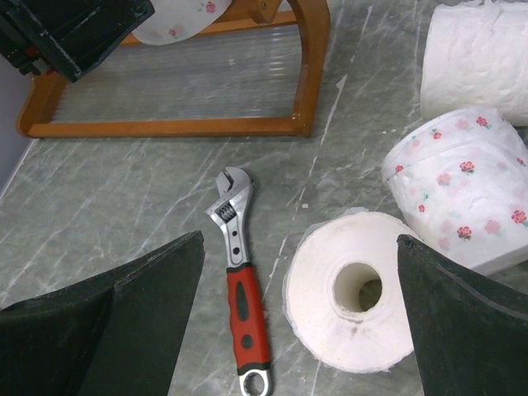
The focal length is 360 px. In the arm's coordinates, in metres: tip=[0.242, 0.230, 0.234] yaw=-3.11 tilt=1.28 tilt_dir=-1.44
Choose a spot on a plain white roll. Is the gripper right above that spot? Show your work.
Plain white roll: at (492, 41)
Spot straight below the gripper: (369, 290)
Gap right in the image ≈ 0.121 m
Gap up in the image ≈ 0.190 m
Image right, in the arm's axes = (cos(yaw), sin(yaw)) = (cos(-3.11), sin(-3.11)) = (-1.000, -0.032)
Image up, in the arm's axes = (-sin(yaw), cos(yaw)) = (0.032, -1.000)
Move = gap right × image right + gap up × image up = 0.121 × (-1.000, -0.032) + 0.190 × (0.032, -1.000) = (-0.115, -0.194) m
Target = tip + move = (0.242, 0.230) + (-0.115, -0.194) = (0.127, 0.036) m
Length of the move = √((-0.115)² + (-0.194)²) = 0.226 m
Lined up (within 0.02 m)? 0.226 ≥ 0.02, so no
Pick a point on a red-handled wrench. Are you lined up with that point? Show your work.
Red-handled wrench: at (235, 183)
Spot straight below the gripper: (369, 290)
Gap right in the image ≈ -0.160 m
Gap up in the image ≈ 0.136 m
Image right, in the arm's axes = (cos(yaw), sin(yaw)) = (cos(-3.11), sin(-3.11)) = (-1.000, -0.032)
Image up, in the arm's axes = (-sin(yaw), cos(yaw)) = (0.032, -1.000)
Move = gap right × image right + gap up × image up = -0.160 × (-1.000, -0.032) + 0.136 × (0.032, -1.000) = (0.164, -0.131) m
Target = tip + move = (0.242, 0.230) + (0.164, -0.131) = (0.406, 0.099) m
Length of the move = √(0.164² + (-0.131)²) = 0.210 m
Lined up (within 0.02 m)? 0.210 ≥ 0.02, so no
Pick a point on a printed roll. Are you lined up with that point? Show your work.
Printed roll: at (478, 201)
Spot straight below the gripper: (369, 290)
Gap right in the image ≈ 0.087 m
Gap up in the image ≈ 0.052 m
Image right, in the arm's axes = (cos(yaw), sin(yaw)) = (cos(-3.11), sin(-3.11)) = (-1.000, -0.032)
Image up, in the arm's axes = (-sin(yaw), cos(yaw)) = (0.032, -1.000)
Move = gap right × image right + gap up × image up = 0.087 × (-1.000, -0.032) + 0.052 × (0.032, -1.000) = (-0.085, -0.055) m
Target = tip + move = (0.242, 0.230) + (-0.085, -0.055) = (0.157, 0.175) m
Length of the move = √((-0.085)² + (-0.055)²) = 0.101 m
Lined up (within 0.02 m)? 0.101 ≥ 0.02, so no
